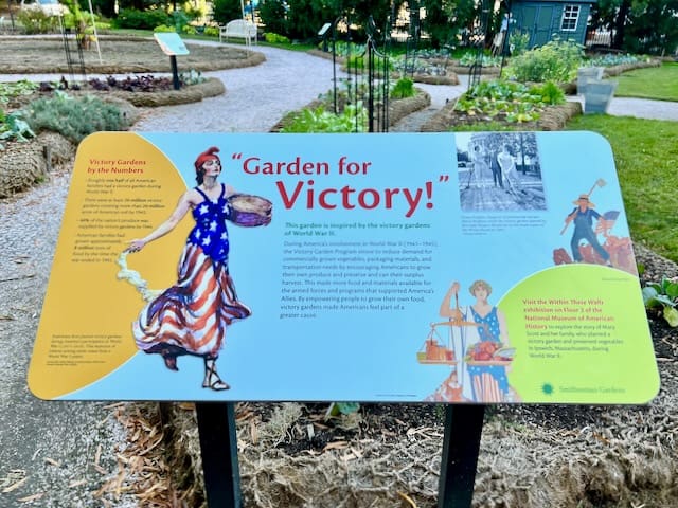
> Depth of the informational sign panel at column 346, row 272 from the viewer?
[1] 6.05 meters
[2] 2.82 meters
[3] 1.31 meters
[3]
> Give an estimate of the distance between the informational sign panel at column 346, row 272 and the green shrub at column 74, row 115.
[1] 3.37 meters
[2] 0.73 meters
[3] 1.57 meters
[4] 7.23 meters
[1]
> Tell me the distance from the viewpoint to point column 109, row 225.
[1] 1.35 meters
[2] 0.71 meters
[1]
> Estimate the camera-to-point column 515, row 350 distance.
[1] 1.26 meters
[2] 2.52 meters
[1]
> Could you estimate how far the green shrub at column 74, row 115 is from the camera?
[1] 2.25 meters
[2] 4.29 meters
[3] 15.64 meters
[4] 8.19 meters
[2]
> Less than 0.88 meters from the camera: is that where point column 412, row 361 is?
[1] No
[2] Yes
[1]
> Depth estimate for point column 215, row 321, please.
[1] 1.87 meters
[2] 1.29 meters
[2]
